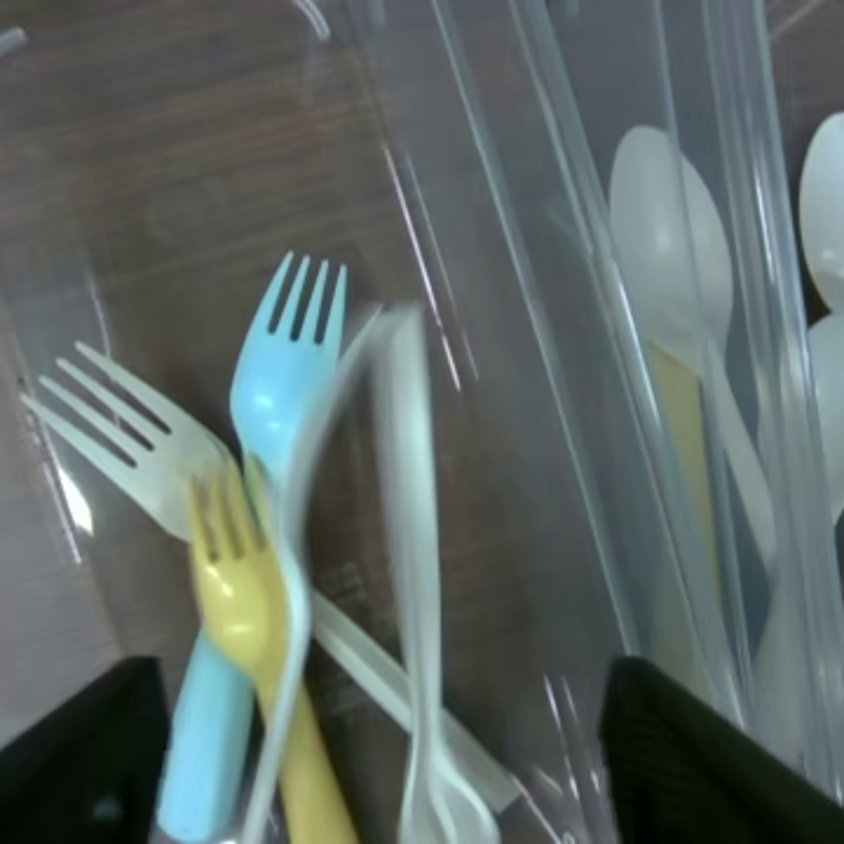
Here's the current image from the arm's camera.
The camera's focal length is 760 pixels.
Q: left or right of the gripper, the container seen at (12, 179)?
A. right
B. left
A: B
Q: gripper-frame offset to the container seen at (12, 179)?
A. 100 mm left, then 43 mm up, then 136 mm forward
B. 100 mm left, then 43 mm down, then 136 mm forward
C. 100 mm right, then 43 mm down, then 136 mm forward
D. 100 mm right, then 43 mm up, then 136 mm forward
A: A
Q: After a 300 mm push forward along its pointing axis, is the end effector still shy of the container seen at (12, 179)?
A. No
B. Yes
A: A
